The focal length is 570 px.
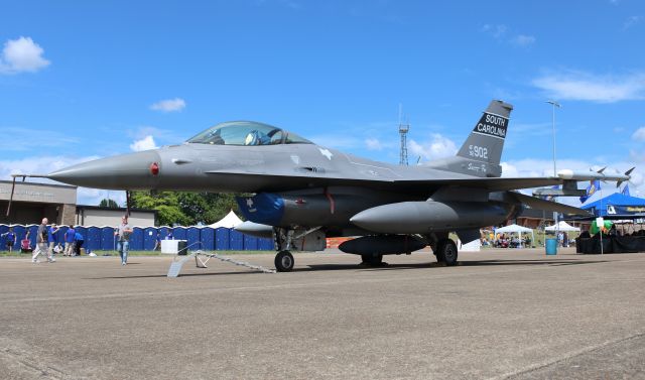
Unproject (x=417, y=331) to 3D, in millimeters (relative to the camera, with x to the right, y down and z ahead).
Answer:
(700, 1037, 4211)

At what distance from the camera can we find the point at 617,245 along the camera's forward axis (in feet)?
87.4

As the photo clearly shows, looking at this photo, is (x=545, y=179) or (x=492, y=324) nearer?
(x=492, y=324)

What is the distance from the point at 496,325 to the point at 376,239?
9967mm

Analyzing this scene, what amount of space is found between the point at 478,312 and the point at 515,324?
0.67 meters

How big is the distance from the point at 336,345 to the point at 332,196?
9398mm

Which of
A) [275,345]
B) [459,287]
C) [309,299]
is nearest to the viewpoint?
[275,345]

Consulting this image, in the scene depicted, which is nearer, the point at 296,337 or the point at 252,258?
the point at 296,337

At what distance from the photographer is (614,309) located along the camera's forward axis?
17.3ft

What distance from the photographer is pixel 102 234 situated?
127 feet

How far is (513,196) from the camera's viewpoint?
1580 cm

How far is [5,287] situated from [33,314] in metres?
3.64

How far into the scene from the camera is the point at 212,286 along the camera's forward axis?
8234mm

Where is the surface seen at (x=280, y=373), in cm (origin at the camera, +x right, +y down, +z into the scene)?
(-22, 95, 297)

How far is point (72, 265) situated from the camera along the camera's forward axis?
16.7m

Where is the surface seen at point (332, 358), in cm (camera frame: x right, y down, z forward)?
(6, 97, 332)

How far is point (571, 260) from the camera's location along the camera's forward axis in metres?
17.1

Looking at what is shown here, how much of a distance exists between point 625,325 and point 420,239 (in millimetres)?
10710

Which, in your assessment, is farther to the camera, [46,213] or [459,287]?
[46,213]

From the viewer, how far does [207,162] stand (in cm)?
1147

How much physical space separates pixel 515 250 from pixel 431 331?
35478 millimetres

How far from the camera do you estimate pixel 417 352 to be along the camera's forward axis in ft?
11.3

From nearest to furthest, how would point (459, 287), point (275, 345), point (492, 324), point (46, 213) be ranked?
point (275, 345), point (492, 324), point (459, 287), point (46, 213)
